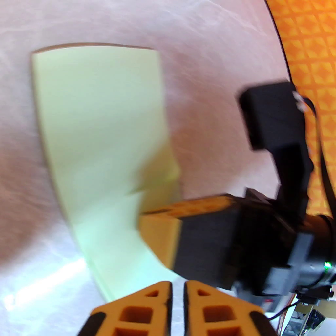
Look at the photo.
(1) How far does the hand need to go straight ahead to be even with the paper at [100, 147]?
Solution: 70 mm.
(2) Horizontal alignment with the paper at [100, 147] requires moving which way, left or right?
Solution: Left.
